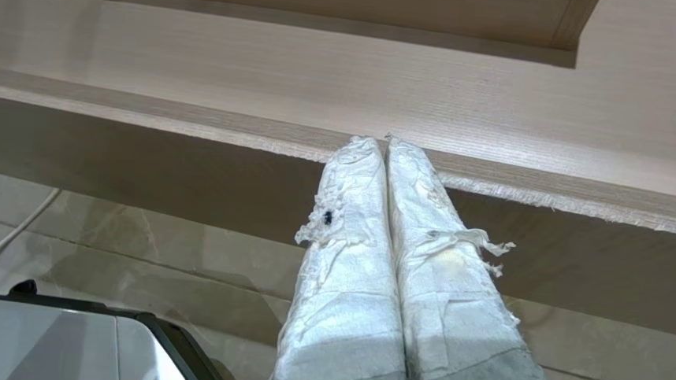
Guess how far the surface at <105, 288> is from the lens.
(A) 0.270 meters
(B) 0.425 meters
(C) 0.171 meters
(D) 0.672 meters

(D) 0.672 meters

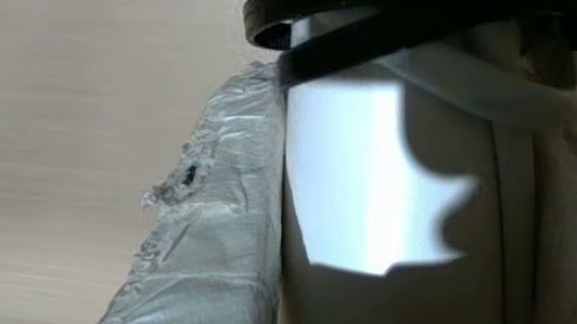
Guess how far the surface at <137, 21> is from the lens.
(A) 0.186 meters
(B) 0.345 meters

(A) 0.186 meters

